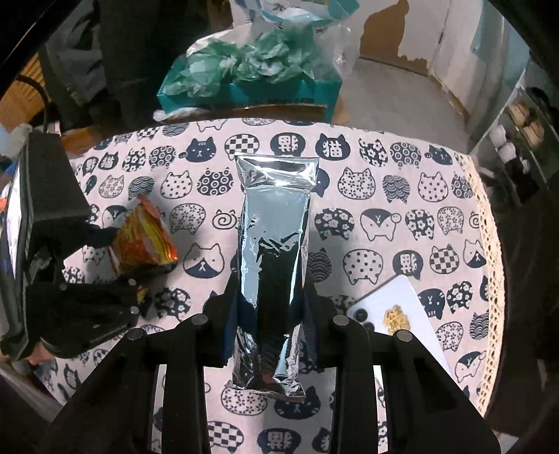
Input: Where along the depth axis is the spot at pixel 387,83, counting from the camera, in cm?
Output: About 89.1 centimeters.
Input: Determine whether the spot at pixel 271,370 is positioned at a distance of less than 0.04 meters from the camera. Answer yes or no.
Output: No.
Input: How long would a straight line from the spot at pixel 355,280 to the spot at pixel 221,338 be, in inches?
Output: About 6.1 inches.
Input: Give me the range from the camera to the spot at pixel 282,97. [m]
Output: About 0.341 meters.
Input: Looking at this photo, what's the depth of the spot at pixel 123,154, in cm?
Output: About 24.3 centimeters.
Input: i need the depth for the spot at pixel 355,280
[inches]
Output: About 7.4 inches.
